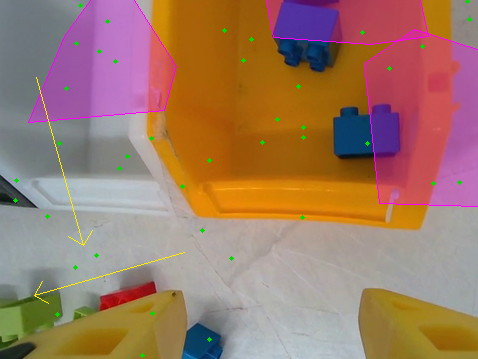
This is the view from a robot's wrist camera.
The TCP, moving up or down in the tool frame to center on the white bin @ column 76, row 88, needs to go 2.8 cm up.
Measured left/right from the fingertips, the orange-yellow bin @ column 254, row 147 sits 1.0 cm left.
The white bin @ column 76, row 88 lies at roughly 24.0 cm from the camera.
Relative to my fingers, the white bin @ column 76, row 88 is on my left.
